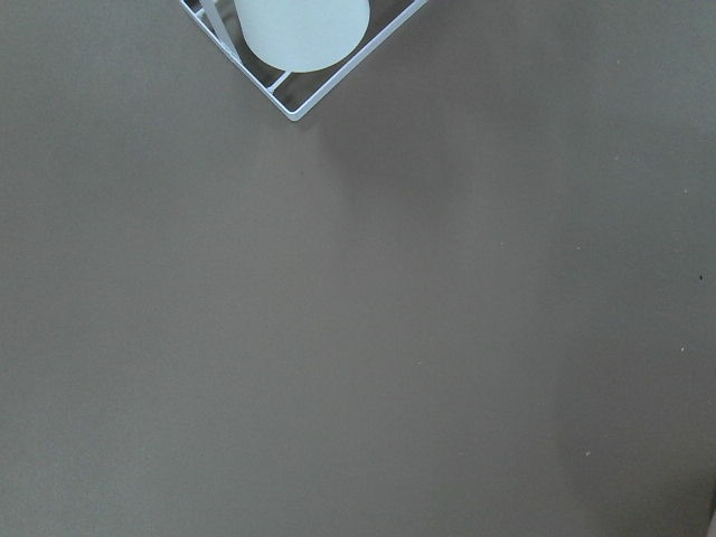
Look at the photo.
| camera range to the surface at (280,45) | 276 millimetres |
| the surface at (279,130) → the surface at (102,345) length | 198 millimetres |
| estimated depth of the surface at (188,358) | 367 millimetres |
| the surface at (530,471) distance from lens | 364 millimetres |
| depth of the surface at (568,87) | 385 millimetres |
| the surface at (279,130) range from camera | 380 millimetres |
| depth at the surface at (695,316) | 373 millimetres |
